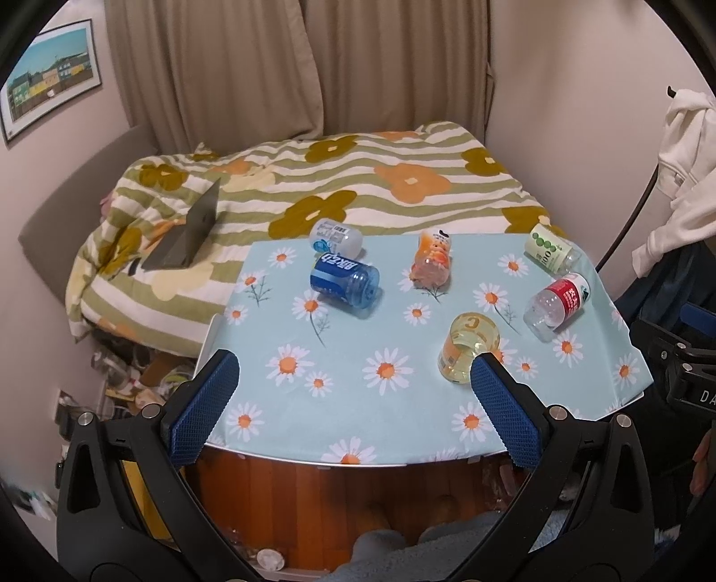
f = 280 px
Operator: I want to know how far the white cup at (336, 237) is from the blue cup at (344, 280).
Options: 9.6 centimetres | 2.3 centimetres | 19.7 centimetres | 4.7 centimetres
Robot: 9.6 centimetres
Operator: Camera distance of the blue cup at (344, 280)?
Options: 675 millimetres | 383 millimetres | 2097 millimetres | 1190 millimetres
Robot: 383 millimetres
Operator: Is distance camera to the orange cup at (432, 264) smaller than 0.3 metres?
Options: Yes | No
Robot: No
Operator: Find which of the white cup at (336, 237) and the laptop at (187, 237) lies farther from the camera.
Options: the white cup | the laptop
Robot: the laptop
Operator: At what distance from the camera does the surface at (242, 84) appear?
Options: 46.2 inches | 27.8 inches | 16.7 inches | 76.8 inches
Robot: 46.2 inches
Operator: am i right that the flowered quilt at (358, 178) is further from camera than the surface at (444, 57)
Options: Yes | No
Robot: No
